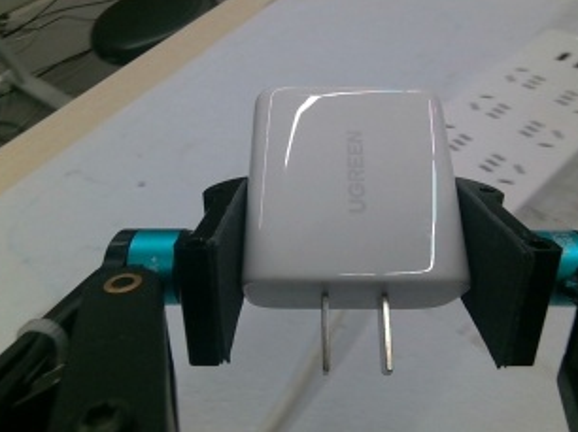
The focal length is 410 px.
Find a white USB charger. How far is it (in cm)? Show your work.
Position in the image: (354, 244)
Opposite edges: (246, 231), (461, 231)
Span in pixels = 461 − 246 = 215 px
Real span ≈ 4.9 cm
Depth = focal length × real span / span in pixels = 410 × 4.9 / 215 = 9.3 cm
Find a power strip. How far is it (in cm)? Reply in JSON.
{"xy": [543, 102], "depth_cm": 28.2}
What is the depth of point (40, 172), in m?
0.337
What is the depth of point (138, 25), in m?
0.975
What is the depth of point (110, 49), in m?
0.926
